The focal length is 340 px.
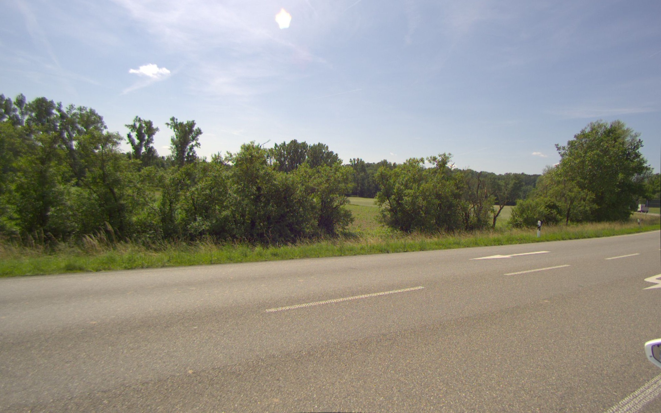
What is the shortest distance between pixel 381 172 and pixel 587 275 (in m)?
16.6

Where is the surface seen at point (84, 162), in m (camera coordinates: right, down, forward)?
(-10.26, -1.83, 13.98)

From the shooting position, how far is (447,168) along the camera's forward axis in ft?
93.9

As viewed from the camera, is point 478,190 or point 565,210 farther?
point 565,210

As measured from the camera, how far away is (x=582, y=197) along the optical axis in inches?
1662

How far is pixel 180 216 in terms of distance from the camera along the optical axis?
1569 cm

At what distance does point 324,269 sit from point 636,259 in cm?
1010

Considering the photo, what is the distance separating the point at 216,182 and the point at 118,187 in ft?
13.2

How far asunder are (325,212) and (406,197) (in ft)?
17.0

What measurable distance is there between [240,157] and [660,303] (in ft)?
48.4

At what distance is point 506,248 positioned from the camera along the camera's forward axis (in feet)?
41.6

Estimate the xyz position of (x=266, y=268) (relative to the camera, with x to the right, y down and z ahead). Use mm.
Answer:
(-1548, 1323, 7882)

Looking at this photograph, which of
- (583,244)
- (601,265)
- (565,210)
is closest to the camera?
(601,265)

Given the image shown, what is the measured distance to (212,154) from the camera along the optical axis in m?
17.6

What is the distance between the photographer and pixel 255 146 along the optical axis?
18.8 m

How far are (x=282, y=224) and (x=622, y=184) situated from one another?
5296 centimetres

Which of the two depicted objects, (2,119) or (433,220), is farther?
(433,220)

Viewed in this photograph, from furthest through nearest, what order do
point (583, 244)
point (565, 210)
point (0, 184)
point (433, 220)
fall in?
1. point (565, 210)
2. point (433, 220)
3. point (583, 244)
4. point (0, 184)

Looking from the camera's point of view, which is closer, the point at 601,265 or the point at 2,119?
the point at 601,265

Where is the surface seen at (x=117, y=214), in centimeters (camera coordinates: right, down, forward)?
(-902, 21, 1416)

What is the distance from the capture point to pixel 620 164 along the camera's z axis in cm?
4491

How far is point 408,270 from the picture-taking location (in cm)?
796

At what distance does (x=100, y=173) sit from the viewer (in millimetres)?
14122
